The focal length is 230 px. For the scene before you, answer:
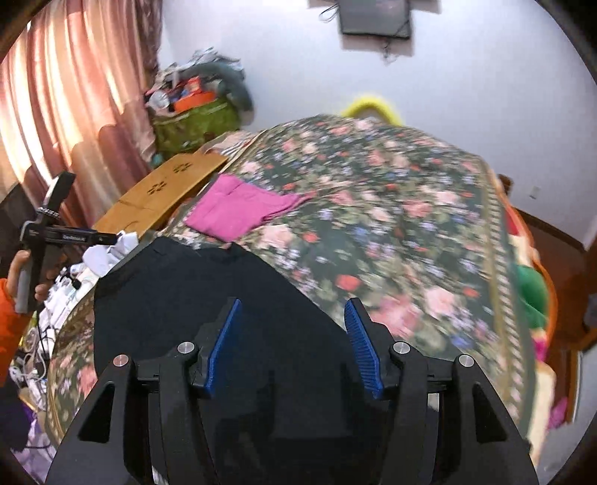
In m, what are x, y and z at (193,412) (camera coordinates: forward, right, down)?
(0.048, -0.028, 0.046)

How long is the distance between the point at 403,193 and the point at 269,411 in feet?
1.540

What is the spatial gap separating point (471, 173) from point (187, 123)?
1.546 metres

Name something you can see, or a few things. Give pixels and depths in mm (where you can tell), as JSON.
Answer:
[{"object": "black pants", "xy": [209, 284], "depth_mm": 267}, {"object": "green bag", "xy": [194, 124], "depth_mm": 1245}, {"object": "pink curtain", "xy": [67, 112]}]

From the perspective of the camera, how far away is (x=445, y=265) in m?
0.302

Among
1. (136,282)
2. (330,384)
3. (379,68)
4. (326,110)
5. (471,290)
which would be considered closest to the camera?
(330,384)

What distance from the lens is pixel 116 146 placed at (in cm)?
114.7

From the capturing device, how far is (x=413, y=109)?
3.398ft

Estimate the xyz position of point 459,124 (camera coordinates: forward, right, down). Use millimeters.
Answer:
(938, 988, -734)

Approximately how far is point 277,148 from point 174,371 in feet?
2.204

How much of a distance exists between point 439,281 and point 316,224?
0.208 meters

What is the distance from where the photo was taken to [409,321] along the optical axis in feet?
0.806

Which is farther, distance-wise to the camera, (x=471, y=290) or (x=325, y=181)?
(x=325, y=181)

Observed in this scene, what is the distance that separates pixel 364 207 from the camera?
372 mm

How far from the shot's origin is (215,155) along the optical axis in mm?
806

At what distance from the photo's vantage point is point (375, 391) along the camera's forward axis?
6.3 cm

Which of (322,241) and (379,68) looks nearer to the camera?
(322,241)

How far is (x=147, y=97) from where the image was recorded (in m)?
1.248
